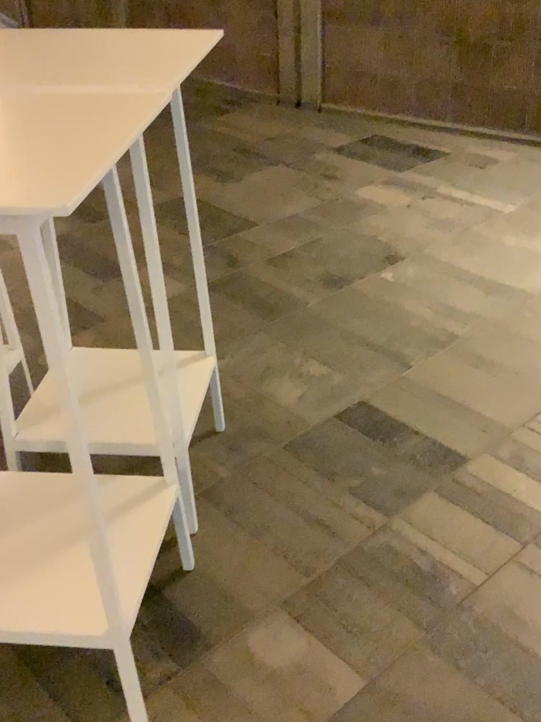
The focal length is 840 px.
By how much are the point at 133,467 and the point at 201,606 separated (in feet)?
1.22

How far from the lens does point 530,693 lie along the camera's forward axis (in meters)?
1.81

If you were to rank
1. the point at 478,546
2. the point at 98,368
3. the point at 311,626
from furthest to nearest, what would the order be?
1. the point at 98,368
2. the point at 478,546
3. the point at 311,626

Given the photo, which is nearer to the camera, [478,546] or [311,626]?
[311,626]

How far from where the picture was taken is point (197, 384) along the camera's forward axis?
2.37m

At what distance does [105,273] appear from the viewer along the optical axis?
360 cm

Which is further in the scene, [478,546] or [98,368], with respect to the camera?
[98,368]

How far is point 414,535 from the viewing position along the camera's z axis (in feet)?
7.32

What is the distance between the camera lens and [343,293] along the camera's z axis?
135 inches

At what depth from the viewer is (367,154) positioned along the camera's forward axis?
4929 millimetres

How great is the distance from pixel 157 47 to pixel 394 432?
1326mm

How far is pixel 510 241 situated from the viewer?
382 cm

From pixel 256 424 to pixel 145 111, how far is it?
1.36 metres

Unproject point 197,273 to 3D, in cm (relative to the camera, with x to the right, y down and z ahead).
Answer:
(-21, -25, 237)

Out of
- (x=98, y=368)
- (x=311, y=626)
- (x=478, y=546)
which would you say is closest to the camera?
(x=311, y=626)

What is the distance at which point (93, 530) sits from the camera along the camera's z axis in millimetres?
1829

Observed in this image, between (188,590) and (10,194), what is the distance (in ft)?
4.10

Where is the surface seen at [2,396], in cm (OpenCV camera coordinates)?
(-67, 9, 216)

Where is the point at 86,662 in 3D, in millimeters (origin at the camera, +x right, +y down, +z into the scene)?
(-410, 670, 1917)

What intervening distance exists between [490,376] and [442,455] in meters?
0.48

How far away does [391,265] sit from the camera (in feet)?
11.9

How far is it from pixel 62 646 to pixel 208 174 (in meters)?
3.40
